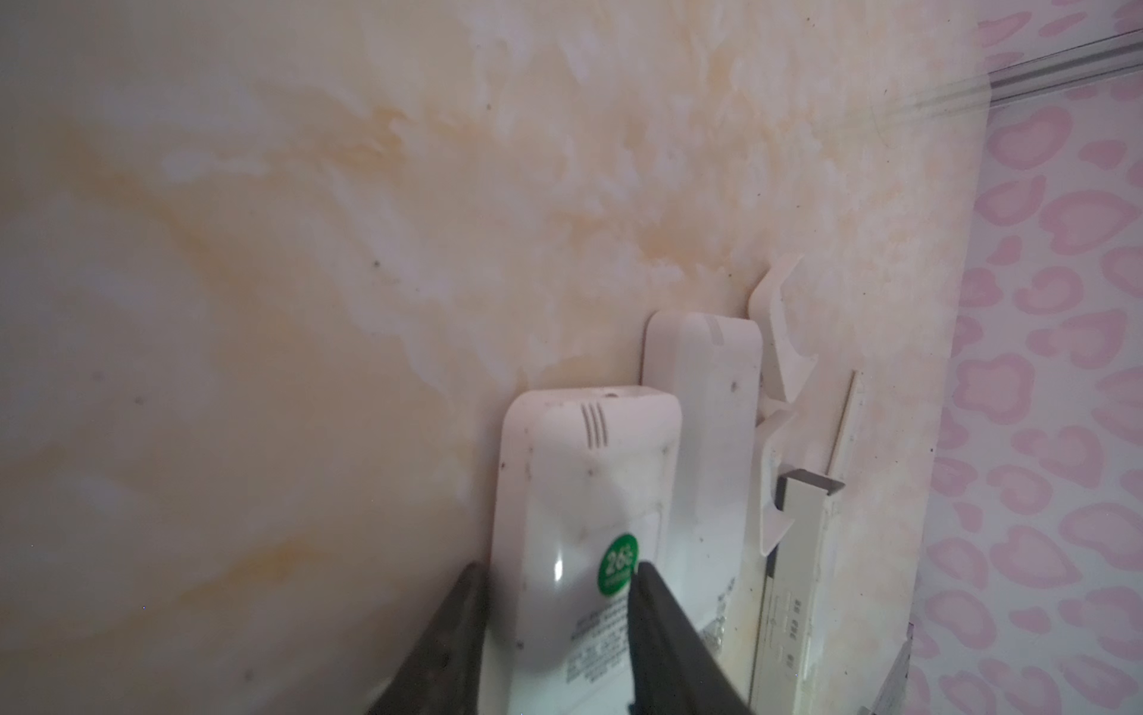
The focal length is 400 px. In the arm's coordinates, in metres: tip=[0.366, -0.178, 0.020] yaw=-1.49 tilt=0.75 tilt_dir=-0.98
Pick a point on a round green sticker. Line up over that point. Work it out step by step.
Round green sticker: at (621, 557)
Where the gripper would land: (553, 588)
Gap right in the picture ≈ 0.018 m
Gap up in the picture ≈ 0.003 m
Picture right, in the arm's axes = (cos(yaw), sin(yaw)) = (cos(-1.49), sin(-1.49)) = (0.081, -0.997)
Picture up, in the arm's axes = (-sin(yaw), cos(yaw)) = (0.997, 0.081)
Move = gap right × picture right + gap up × picture up = 0.018 × (0.081, -0.997) + 0.003 × (0.997, 0.081) = (0.004, -0.018) m
Target = tip + move = (0.366, -0.178) + (0.004, -0.018) = (0.370, -0.196) m
Length of the move = √(0.004² + (-0.018)²) = 0.018 m
Lined up before moving (within 0.02 m)? 0.018 < 0.02, so yes
